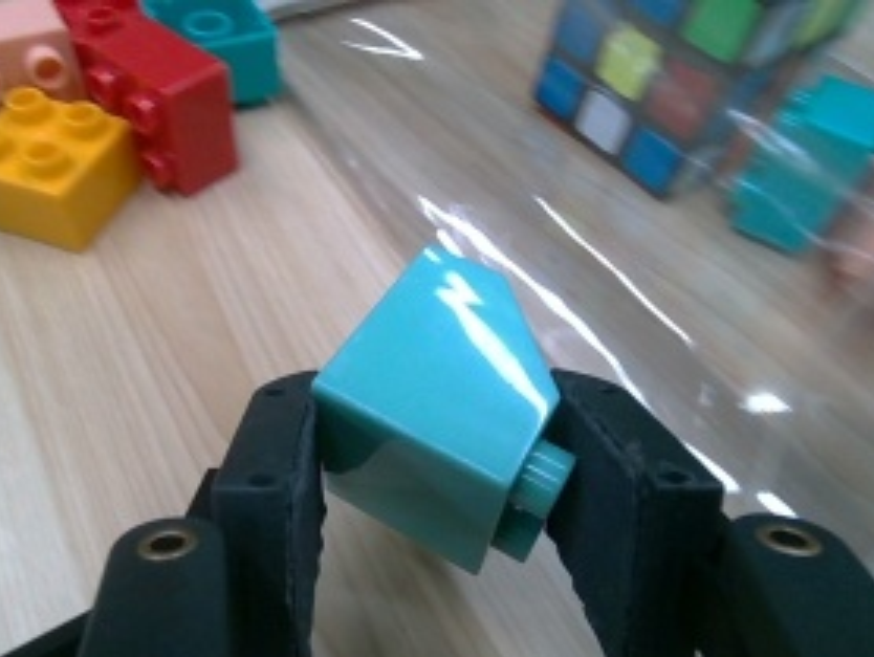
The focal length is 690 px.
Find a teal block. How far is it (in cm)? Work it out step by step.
Location: (441, 416)
Endpoints: (347, 342), (566, 472)
Span in the image = √((566 - 347)² + (472 - 342)²) = 255 px
Real span ≈ 2.9 cm
Distance from the camera = focal length · real span / span in the image = 690 · 2.9 / 255 = 7.8 cm
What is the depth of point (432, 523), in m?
0.087
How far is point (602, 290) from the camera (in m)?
0.173
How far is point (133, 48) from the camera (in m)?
0.168
